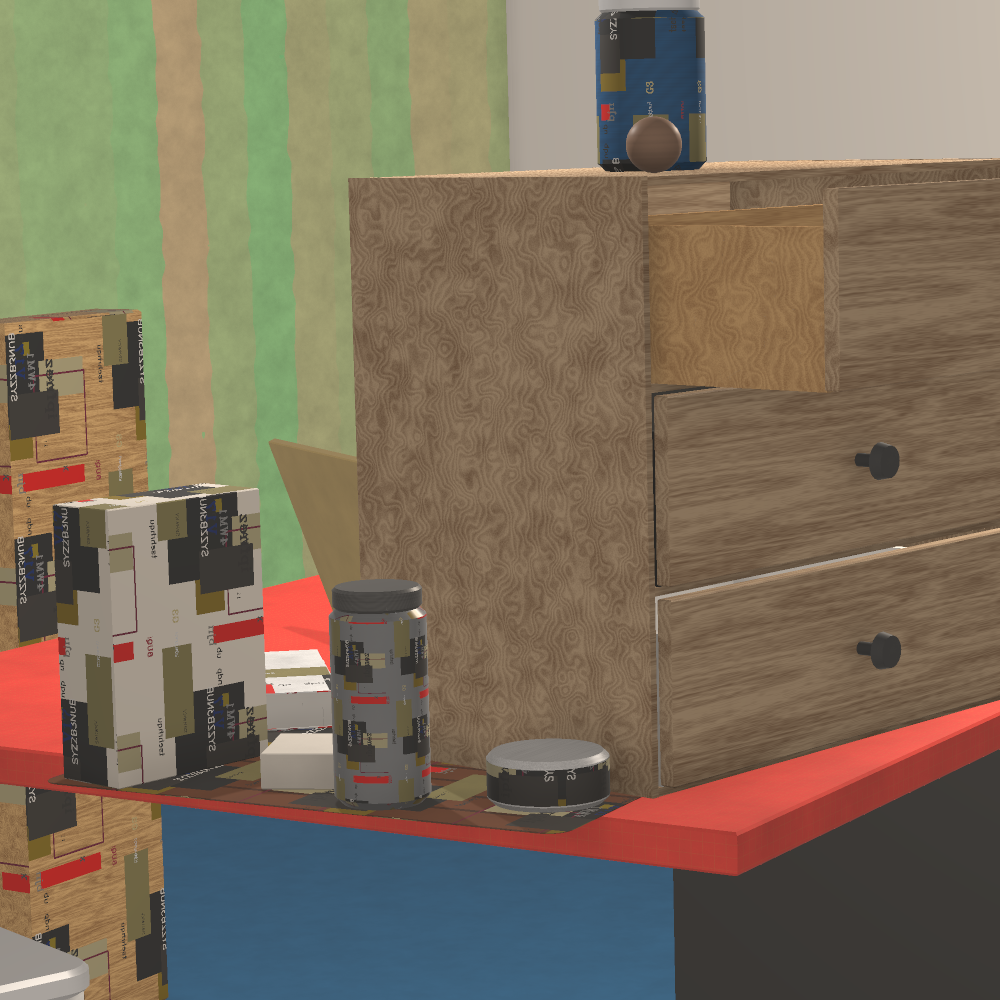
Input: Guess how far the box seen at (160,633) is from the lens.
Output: 2.2 metres.
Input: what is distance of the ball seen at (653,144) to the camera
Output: 2.1 metres.
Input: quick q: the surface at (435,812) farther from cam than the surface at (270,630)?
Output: No.
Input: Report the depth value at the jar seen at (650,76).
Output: 2.2 metres.
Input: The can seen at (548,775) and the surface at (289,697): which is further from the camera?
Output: The surface at (289,697).
